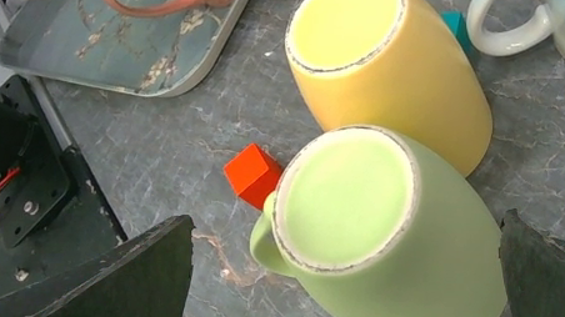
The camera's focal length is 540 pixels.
In the camera image, which side of the gripper is the yellow mug @ <381, 69> on: left or right?
1: left
2: right
2
Which way do you shift the gripper sideways to narrow the gap between it and the green mug @ <378, 229>?
1: right
2: left
1
Looking at the picture, is the yellow mug @ <381, 69> down or up from the green mug @ <378, 229>? Just say which.
1: down
2: up
2
